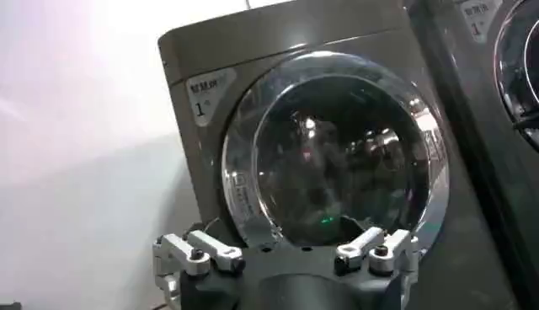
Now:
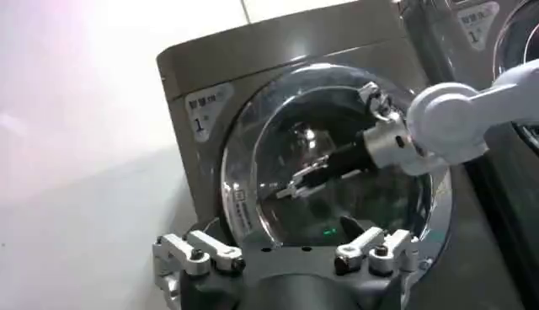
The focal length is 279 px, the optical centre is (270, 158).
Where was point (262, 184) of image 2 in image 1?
[262, 173]
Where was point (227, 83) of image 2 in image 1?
[229, 68]
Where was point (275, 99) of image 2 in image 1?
[276, 87]
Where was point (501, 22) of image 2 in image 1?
[503, 15]
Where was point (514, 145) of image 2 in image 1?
[512, 139]
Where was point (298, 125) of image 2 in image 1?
[298, 114]
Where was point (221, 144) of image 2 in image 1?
[222, 131]
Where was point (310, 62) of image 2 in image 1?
[311, 50]
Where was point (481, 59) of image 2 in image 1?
[482, 53]
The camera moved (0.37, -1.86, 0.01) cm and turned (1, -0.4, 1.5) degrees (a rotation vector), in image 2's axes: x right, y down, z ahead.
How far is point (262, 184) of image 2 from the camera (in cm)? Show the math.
In image 1: (262, 173)
Lens distortion: small
With the camera's turn undone = (262, 173) rotated by (-1, 0.4, -1.5) degrees = (264, 178)
Parallax in y = 178 - 184 = -6 px, too small to triangulate
Depth by eye ≈ 65.6 cm
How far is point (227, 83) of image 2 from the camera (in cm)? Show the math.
In image 1: (229, 68)
Lens distortion: small
With the camera's turn undone = (229, 68) rotated by (-1, 0.4, -1.5) degrees = (229, 75)
Parallax in y = 75 - 83 = -8 px, too small to triangulate
Depth by eye ≈ 65.6 cm
